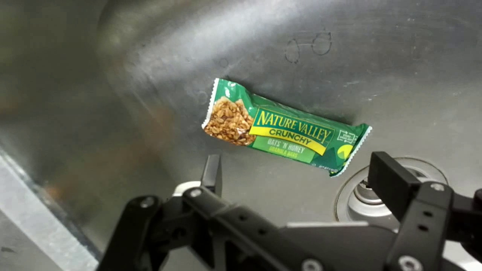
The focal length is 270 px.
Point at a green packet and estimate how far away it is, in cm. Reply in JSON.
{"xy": [248, 121], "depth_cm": 22.0}
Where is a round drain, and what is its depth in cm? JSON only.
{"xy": [360, 206], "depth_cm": 30.9}
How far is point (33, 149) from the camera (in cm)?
13.1
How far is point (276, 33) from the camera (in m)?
0.211
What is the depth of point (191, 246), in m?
0.110
